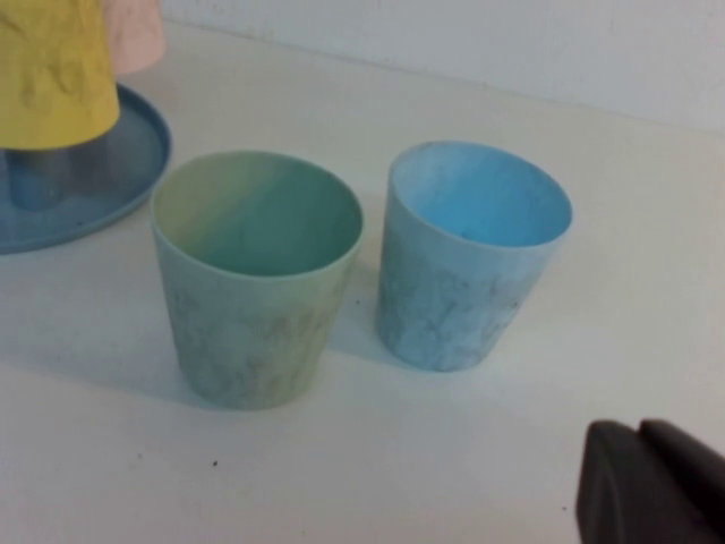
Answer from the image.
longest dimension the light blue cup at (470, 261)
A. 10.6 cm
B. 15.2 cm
A. 10.6 cm
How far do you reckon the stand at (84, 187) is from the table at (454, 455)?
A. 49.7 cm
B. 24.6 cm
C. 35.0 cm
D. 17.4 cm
B. 24.6 cm
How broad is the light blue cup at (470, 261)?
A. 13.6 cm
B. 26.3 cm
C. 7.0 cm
C. 7.0 cm
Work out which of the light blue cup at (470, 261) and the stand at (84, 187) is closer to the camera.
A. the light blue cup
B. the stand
A. the light blue cup
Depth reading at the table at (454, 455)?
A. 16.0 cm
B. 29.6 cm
B. 29.6 cm
